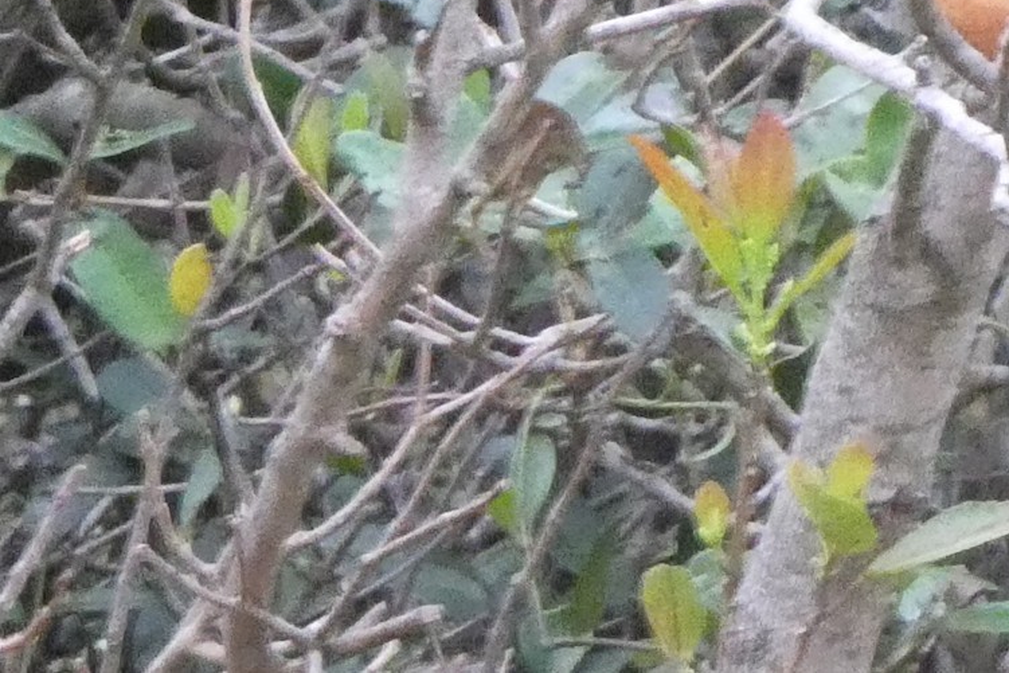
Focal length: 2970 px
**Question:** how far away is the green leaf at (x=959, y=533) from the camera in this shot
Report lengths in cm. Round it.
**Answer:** 67 cm

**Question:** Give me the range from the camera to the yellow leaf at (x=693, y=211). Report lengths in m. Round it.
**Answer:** 0.63 m

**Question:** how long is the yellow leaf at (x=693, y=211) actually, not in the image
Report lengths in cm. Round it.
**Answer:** 4 cm

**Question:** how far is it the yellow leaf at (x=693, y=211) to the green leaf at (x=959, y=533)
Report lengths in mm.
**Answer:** 102 mm

